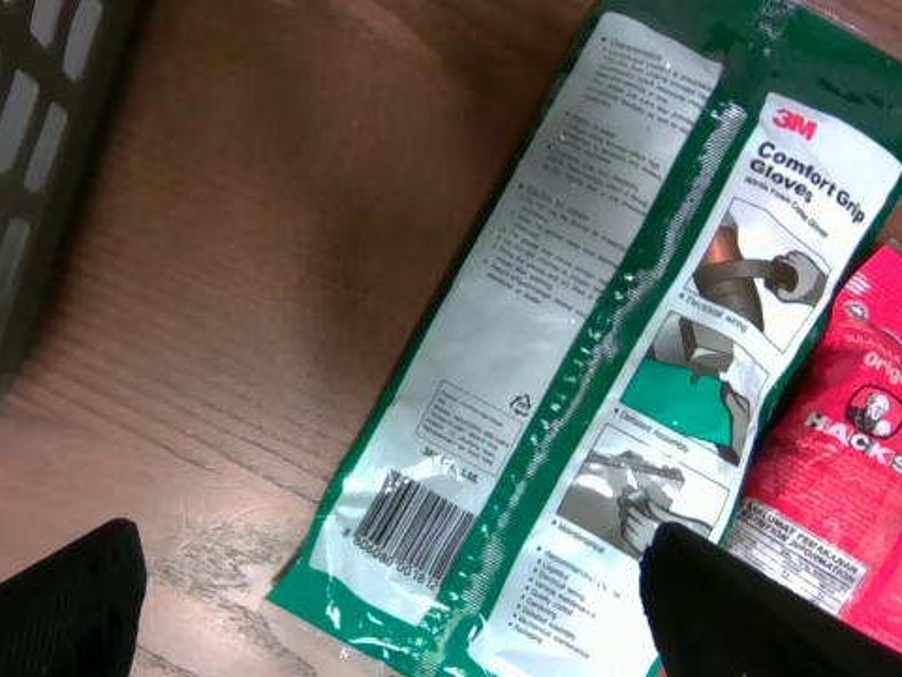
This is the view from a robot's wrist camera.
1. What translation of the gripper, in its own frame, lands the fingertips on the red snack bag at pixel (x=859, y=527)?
Right by 6.5in; down by 3.1in; forward by 3.5in.
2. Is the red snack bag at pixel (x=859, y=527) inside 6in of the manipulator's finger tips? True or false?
False.
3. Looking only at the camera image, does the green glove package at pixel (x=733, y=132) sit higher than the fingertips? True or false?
True.
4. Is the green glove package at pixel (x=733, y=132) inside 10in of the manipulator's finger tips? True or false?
True.
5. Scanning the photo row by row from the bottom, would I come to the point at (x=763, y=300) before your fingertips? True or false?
False.
